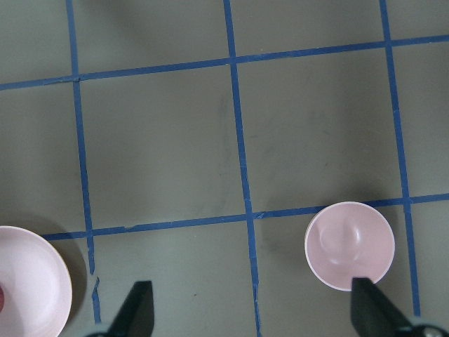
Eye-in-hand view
So is the pale-pink plate at column 349, row 239 left of the fingers, or right of them? Use a full sentence.
=> In the photo, the pale-pink plate at column 349, row 239 is found to the right of the gripper.
How far should I advance the hand so its fingertips are level with the pale-pink plate at column 349, row 239? Use a full sentence.
=> The approach-axis offset between the TCP and the pale-pink plate at column 349, row 239 is 31.7 centimetres.
